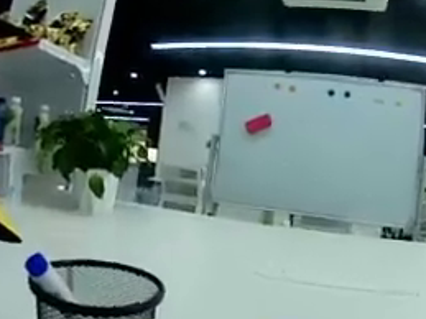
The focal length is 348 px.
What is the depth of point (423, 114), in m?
1.24
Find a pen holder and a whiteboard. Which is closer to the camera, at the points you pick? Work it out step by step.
Pen holder: pixel (97, 318), depth ~ 16.2 cm
Whiteboard: pixel (321, 148), depth ~ 138.0 cm
Comparison: 16.2 < 138.0
Answer: pen holder
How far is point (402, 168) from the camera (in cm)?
126.9
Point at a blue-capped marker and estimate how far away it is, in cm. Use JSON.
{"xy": [45, 275], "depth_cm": 17.1}
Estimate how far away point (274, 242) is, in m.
0.90
